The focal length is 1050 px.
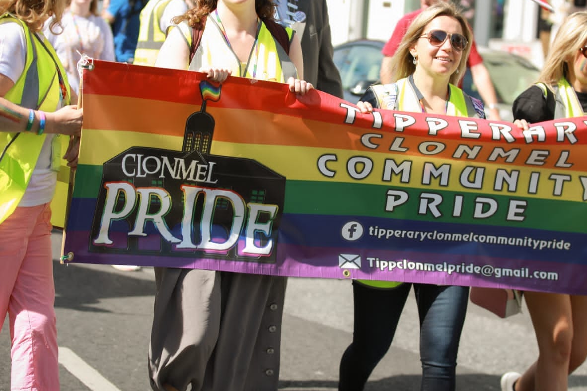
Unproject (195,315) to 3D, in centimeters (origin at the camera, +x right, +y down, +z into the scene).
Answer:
(-35, 43, 378)

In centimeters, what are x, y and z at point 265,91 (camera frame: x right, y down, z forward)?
(-11, -40, 399)

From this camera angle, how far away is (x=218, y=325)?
3842mm

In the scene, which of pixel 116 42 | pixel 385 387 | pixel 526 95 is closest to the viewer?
pixel 526 95

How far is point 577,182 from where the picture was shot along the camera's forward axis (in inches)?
174

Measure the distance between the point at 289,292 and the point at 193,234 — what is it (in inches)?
145

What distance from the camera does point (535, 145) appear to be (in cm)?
432

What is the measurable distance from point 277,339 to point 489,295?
1102 millimetres

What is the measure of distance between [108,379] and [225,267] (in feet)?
5.12

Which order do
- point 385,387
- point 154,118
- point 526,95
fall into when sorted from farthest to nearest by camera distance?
1. point 385,387
2. point 526,95
3. point 154,118

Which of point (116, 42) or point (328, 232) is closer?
point (328, 232)

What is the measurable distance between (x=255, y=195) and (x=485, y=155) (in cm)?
98

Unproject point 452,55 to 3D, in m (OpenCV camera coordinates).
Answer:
(0.65, -0.58, 4.28)

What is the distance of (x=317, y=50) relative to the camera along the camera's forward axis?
16.0 ft

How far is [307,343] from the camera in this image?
20.4 ft

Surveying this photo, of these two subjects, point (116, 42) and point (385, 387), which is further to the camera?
point (116, 42)

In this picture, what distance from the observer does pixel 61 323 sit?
19.9 ft

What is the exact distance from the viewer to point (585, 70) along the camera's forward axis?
4.67 meters

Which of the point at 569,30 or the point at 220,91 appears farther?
the point at 569,30

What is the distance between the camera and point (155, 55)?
6950mm

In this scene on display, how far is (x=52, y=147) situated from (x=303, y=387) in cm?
219

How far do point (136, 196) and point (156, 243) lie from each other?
0.62 ft

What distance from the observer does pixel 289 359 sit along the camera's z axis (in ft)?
19.3
